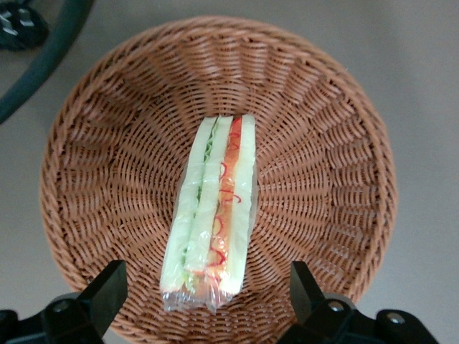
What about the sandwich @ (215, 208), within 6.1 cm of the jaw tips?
Yep

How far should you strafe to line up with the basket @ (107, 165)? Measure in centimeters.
Just about 10.5 cm to the left.

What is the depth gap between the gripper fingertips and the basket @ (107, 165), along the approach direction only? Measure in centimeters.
11.0 cm in the pointing direction.

